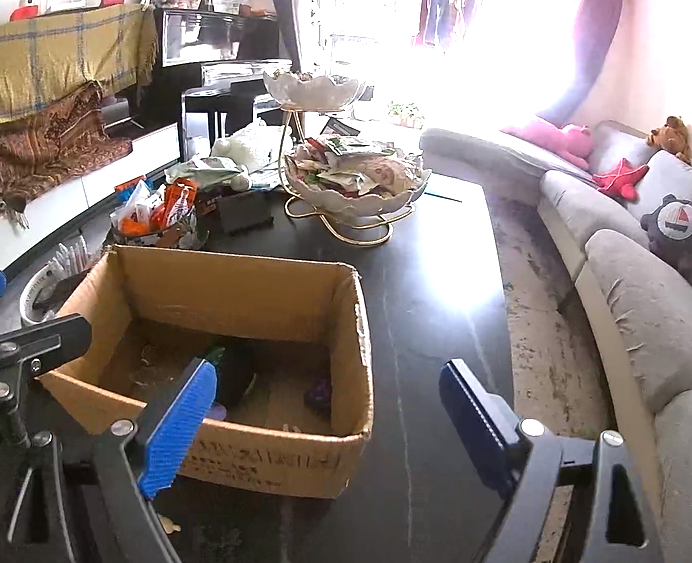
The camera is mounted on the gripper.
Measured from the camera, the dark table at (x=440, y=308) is 45.6cm away.
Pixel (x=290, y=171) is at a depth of 56.5cm.
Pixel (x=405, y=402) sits 32.9cm from the camera.
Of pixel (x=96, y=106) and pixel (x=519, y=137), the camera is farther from pixel (x=519, y=137).
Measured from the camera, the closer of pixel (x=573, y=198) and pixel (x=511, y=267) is pixel (x=573, y=198).
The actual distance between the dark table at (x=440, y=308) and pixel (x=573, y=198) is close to 112.4cm.
